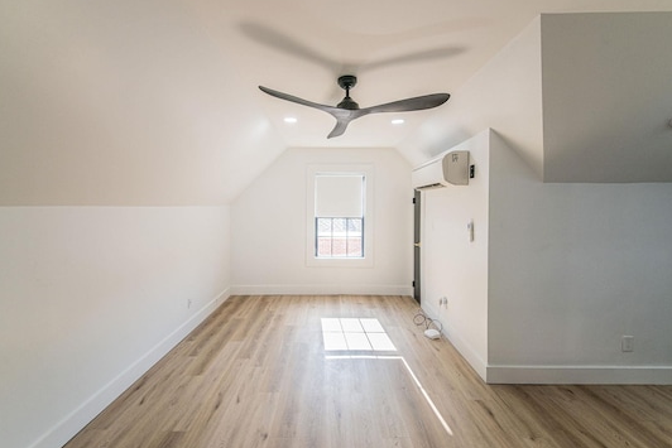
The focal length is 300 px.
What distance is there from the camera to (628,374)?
260 centimetres

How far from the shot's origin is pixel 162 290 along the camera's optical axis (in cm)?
290

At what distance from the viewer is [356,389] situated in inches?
95.8

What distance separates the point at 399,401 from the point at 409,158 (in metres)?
3.40

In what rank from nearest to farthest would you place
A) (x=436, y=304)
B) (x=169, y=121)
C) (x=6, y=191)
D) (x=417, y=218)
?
1. (x=6, y=191)
2. (x=169, y=121)
3. (x=436, y=304)
4. (x=417, y=218)

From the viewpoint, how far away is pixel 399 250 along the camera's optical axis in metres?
5.04

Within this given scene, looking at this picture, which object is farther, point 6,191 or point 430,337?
point 430,337

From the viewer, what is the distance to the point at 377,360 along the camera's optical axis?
2.91 metres

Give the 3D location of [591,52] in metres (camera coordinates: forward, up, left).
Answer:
(1.77, 1.00, -1.48)

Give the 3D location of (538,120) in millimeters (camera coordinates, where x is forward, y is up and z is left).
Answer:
(2094, 716, -1385)

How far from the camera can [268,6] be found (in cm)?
150

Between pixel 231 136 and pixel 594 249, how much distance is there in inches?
134

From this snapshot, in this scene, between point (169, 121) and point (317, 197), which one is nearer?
point (169, 121)

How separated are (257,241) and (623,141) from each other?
4.46 meters

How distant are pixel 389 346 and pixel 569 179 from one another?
7.33 feet

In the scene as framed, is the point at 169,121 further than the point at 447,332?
No

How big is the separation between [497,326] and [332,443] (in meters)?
1.62

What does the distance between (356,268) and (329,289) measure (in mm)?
591

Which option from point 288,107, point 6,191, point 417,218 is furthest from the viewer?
point 417,218

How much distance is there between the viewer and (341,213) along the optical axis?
5.04m

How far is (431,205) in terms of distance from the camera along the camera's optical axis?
3.97 metres

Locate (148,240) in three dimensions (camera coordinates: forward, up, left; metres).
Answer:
(2.67, -0.15, 1.76)

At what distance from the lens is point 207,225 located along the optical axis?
3980 mm
